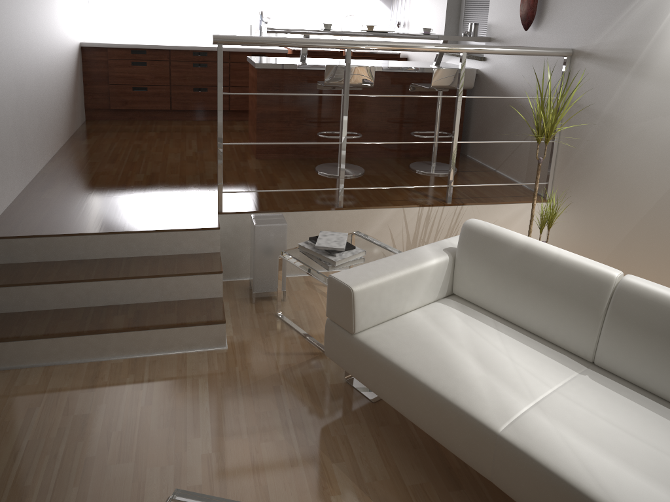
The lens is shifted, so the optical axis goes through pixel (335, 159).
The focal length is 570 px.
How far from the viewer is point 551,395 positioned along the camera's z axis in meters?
1.98

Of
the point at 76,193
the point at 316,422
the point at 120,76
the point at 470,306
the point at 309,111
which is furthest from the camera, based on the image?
the point at 120,76

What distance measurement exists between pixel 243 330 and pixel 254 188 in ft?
3.82

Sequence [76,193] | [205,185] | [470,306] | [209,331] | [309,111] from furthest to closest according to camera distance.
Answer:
[309,111], [205,185], [76,193], [209,331], [470,306]

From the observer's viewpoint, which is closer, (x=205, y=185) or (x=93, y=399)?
(x=93, y=399)

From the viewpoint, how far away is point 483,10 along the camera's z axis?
520 centimetres

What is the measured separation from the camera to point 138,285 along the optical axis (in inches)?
115

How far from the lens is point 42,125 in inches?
165

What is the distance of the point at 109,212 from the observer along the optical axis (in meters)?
3.37

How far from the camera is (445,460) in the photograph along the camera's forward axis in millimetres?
2201

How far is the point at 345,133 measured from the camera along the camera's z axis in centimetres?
354

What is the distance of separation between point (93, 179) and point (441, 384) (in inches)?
114

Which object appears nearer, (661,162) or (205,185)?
(661,162)

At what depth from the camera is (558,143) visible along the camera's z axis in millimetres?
3937

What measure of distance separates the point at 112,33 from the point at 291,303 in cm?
439

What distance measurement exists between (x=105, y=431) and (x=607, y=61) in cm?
328

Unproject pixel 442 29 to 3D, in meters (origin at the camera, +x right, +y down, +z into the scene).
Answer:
(1.07, -1.30, 5.70)

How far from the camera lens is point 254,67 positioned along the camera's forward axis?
4730mm

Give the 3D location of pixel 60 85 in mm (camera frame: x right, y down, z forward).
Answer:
(-2310, -619, 4822)

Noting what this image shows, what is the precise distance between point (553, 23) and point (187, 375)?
3216mm

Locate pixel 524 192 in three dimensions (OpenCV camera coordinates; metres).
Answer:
(1.38, 0.24, 4.18)

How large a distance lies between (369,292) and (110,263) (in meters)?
1.51

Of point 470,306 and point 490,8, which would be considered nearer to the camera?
point 470,306
